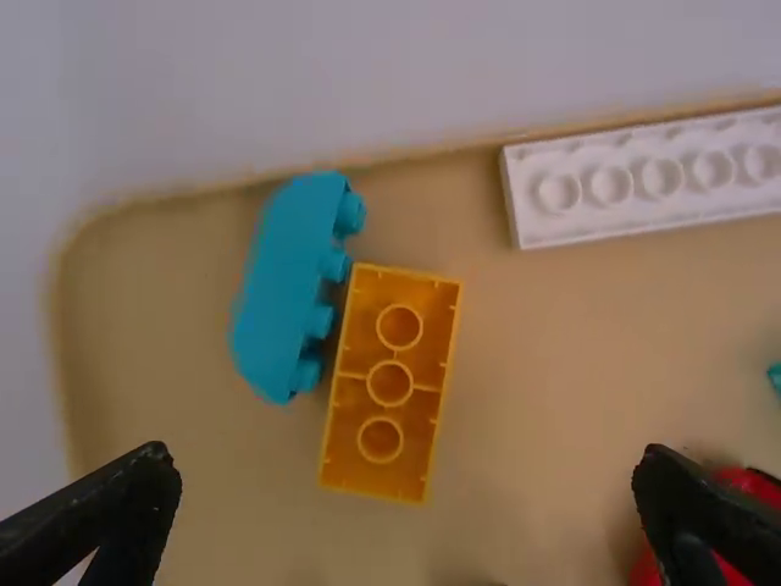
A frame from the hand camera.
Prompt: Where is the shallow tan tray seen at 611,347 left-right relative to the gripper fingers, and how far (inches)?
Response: right: 2.8

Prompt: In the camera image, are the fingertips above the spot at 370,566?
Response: yes

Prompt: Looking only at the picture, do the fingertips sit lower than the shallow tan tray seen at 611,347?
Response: yes

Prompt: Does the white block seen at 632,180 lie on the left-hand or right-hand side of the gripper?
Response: right

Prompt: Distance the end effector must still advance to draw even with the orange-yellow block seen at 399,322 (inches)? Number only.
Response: 2.0

